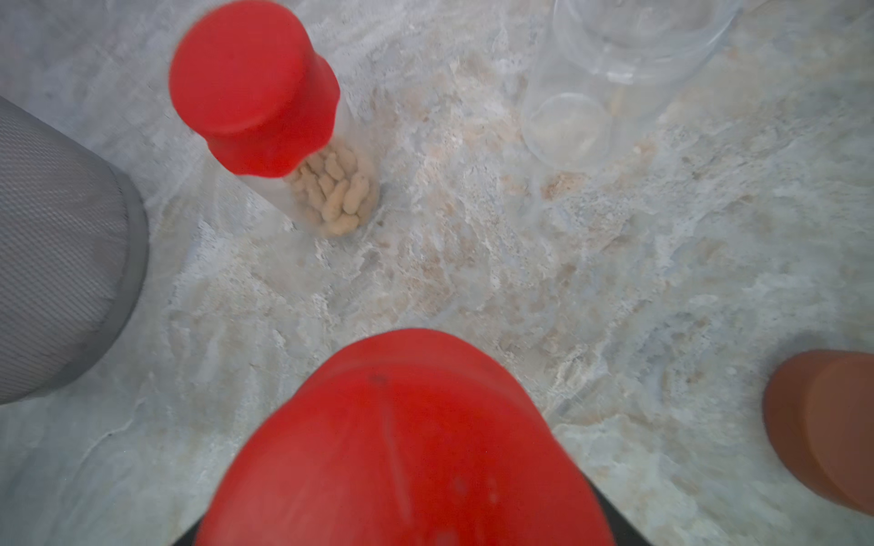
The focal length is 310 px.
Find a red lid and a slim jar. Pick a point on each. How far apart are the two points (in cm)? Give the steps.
Red lid: pixel (253, 86), depth ≈ 13.2 cm
Slim jar: pixel (614, 84), depth ≈ 15.5 cm
Gap across the image ≈ 17.1 cm
Depth gap = 15.5 - 13.2 = 2.3 cm
Total distance = √(gap across the image² + depth gap²) = √(17.1² + 2.3²) = 17.3 cm
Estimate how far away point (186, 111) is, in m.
0.133
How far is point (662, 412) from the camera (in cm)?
20.0
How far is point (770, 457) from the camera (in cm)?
18.9
